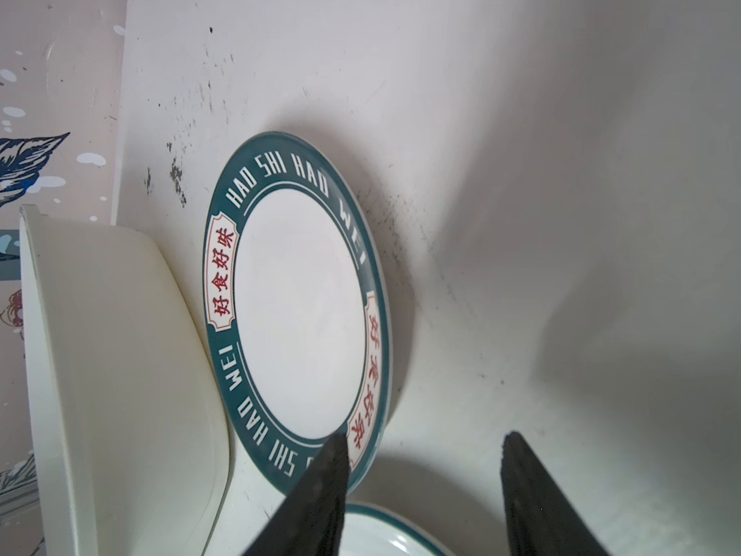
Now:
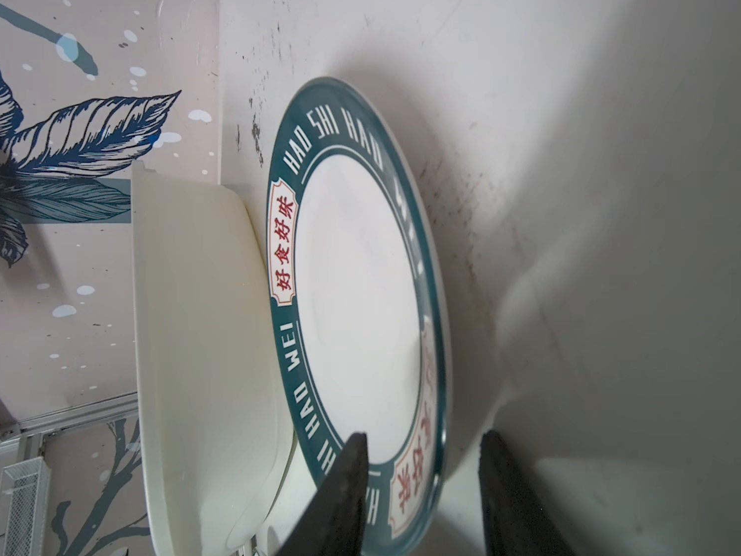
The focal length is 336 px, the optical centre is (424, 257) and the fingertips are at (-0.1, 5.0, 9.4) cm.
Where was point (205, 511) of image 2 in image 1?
out of view
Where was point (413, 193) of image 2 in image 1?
[356, 207]
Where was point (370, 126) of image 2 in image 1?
[318, 165]
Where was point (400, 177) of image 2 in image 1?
[345, 197]
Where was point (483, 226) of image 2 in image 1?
[402, 228]
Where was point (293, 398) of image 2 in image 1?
[237, 414]
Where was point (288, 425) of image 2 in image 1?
[227, 450]
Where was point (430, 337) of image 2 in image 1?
[374, 306]
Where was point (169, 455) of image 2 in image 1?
[103, 494]
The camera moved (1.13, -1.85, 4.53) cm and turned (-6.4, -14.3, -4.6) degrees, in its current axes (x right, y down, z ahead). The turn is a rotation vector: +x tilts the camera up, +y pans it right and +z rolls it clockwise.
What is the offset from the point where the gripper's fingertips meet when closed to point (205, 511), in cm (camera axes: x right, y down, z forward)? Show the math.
Same point in image 1: out of view, so can't triangulate
Estimated depth: about 21.8 cm
Right of the camera: about -14.2 cm
Down from the camera: about 15.5 cm
From the fingertips = (right, down, depth) - fingertips = (-14.2, 15.5, 21.8) - (-0.1, 5.0, 9.4) = (-14.1, 10.5, 12.4) cm
Would the fingertips close on that exact spot? no
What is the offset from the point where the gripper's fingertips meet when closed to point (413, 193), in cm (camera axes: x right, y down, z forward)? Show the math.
Same point in image 1: (356, 207)
Lens distortion: small
With the camera's turn undone = (356, 207) rotated by (6.4, 14.3, 4.6) degrees = (446, 167)
Shift in x = 446 - 413 = 33 px
Pixels from centre = 446 - 424 = 22 px
Depth = (focal length * move right - pixels from centre * move ahead) / shift = (336 * 1.13 - 22 * 4.53) / 33 = (379.68 - 99.66) / 33 = 280.02 / 33 = 8.5 cm
Right of the camera = (x - centre x) * depth / focal length = (413 - 424) * 8.5 / 336 = -0.3 cm
Down from the camera = (y - centre y) * depth / focal length = (193 - 257) * 8.5 / 336 = -1.6 cm
From the fingertips = (right, down, depth) - fingertips = (-0.3, -1.6, 8.5) - (-0.1, 5.0, 9.4) = (-0.2, -6.6, -0.9) cm
Would the fingertips close on that exact spot? no
